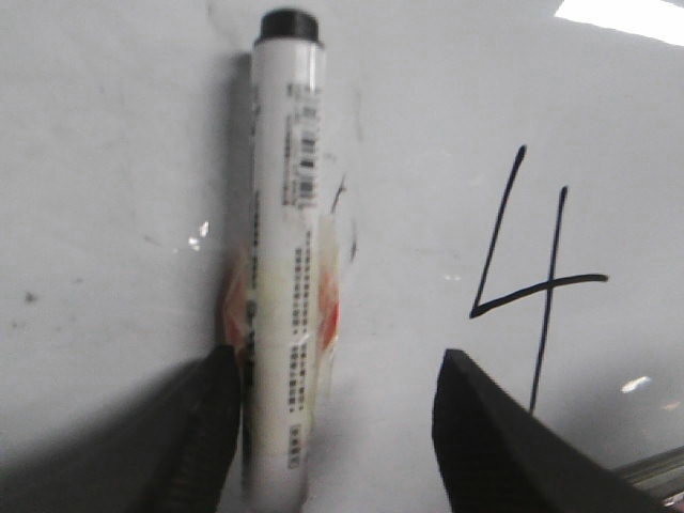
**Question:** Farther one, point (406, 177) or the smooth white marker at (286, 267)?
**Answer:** Point (406, 177).

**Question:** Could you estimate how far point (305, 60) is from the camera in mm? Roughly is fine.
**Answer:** About 107 mm.

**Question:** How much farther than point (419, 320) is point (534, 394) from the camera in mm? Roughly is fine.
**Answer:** About 28 mm.

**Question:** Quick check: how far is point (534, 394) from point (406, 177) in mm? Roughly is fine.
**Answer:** About 98 mm.

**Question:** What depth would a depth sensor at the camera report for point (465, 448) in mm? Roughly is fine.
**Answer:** About 94 mm.

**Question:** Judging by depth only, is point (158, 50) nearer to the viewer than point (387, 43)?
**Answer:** Yes.

